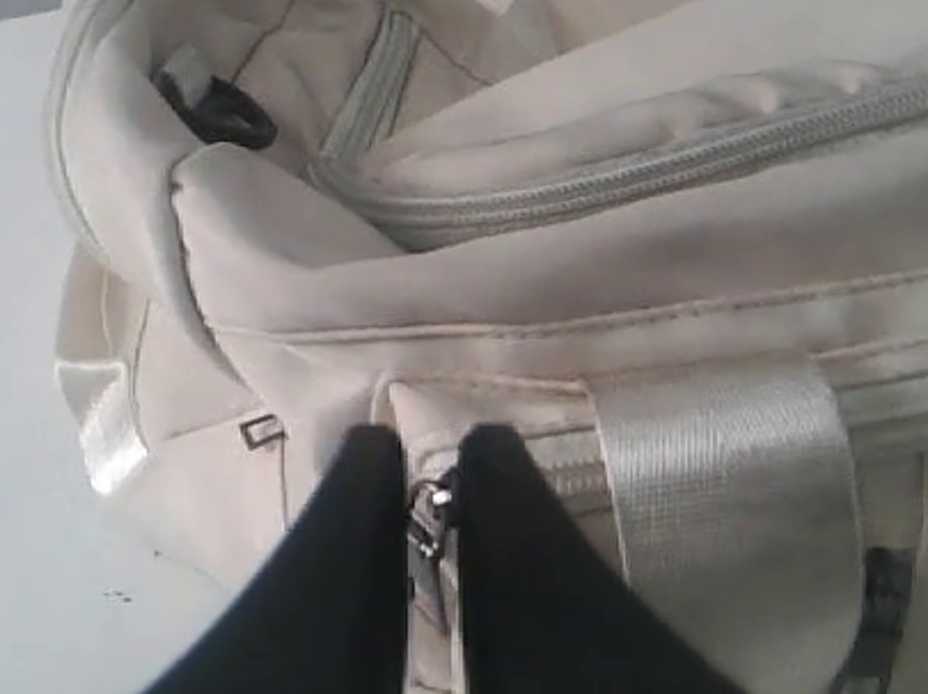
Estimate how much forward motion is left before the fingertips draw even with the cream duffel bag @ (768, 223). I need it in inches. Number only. 3.1
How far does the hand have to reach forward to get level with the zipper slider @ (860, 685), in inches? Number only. 2.6
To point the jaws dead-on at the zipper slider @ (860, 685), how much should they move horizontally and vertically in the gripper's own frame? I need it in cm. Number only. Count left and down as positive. -8.1, 8.5
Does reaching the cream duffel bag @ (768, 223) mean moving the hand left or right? right
